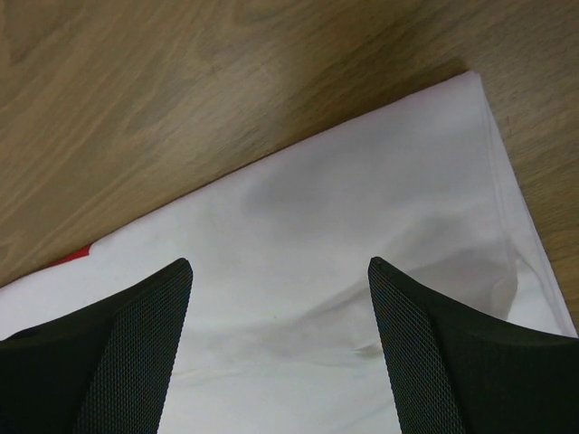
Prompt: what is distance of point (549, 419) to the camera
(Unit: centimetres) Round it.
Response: 5 centimeters

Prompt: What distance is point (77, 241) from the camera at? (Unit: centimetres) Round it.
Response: 23 centimeters

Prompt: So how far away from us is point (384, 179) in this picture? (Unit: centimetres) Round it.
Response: 17 centimeters

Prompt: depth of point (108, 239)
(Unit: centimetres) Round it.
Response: 21 centimeters

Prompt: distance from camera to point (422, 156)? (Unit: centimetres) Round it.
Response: 16 centimeters

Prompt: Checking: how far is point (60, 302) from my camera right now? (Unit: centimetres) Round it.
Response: 26 centimeters

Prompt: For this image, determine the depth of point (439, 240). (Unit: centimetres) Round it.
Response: 18 centimeters

